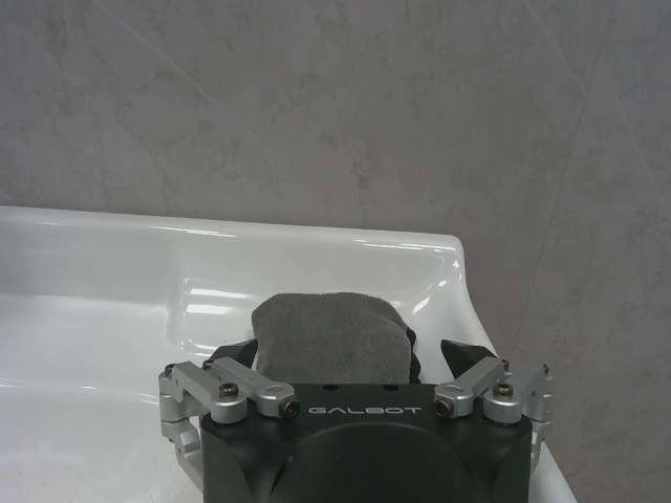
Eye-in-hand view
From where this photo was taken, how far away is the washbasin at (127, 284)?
32.5 cm
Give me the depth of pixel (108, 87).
29.3 cm
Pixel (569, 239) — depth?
34.5 cm
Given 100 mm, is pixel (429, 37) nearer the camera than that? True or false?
false
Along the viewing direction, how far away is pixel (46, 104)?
29.9 cm
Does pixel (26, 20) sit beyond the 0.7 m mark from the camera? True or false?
false
